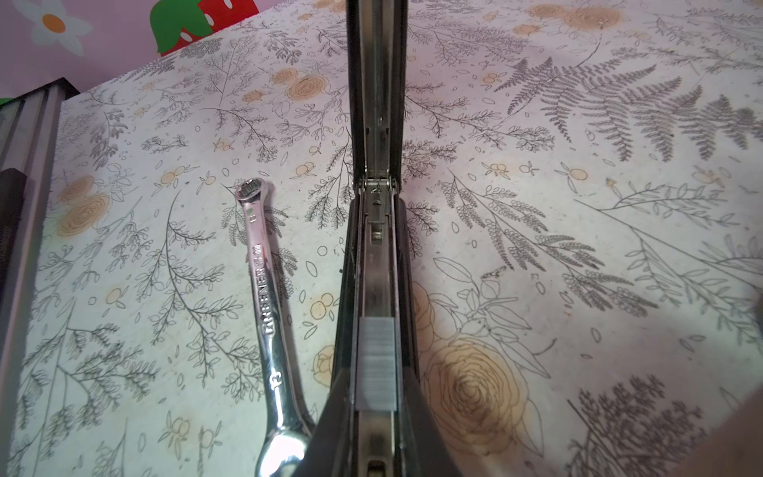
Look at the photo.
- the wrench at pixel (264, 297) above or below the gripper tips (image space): Above.
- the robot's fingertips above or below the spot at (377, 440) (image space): Above.
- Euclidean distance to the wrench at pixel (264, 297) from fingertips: 71 mm.
